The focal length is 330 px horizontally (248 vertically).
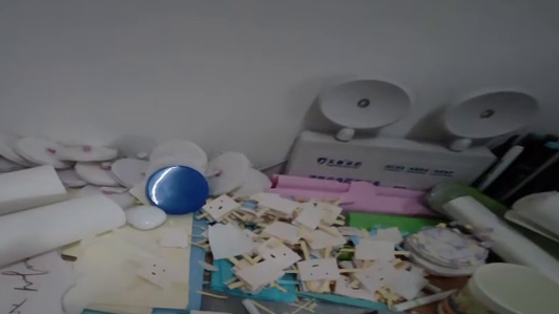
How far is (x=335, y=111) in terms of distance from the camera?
466 millimetres

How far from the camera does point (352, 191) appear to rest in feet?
1.648

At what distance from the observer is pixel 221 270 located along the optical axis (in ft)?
1.061

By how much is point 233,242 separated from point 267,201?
0.273ft

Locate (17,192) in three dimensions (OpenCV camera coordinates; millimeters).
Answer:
(-301, 41, 336)

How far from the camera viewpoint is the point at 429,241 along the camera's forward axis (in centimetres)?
42.2

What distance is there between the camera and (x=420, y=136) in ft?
1.690

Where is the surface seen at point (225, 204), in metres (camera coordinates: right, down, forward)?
(-0.065, 0.075, 0.418)

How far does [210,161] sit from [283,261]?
0.693 ft

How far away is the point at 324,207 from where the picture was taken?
42.1 cm

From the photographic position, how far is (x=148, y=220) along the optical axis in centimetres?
37.9

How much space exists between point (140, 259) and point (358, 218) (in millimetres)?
298

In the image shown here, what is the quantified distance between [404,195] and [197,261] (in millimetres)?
318

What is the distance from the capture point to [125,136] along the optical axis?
493 millimetres

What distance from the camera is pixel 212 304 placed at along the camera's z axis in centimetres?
28.7

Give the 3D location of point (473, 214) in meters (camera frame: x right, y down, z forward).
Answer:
(0.208, 0.089, 0.429)
